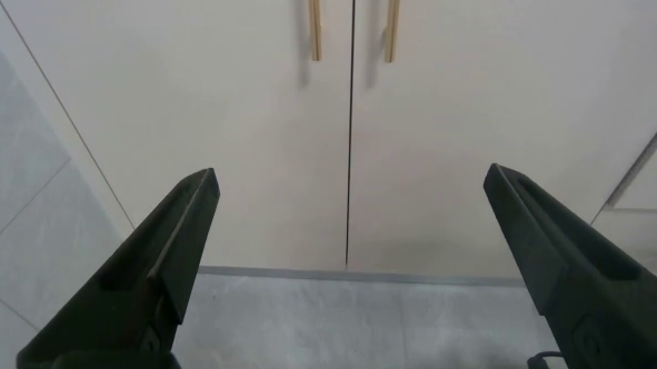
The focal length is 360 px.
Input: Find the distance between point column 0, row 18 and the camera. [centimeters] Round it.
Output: 39cm
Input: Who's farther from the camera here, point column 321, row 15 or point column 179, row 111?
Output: point column 179, row 111
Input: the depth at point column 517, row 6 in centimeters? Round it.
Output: 36cm
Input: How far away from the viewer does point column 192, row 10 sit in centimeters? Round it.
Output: 38cm
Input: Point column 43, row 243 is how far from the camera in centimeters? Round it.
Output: 50cm
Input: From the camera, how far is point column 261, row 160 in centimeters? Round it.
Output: 50cm
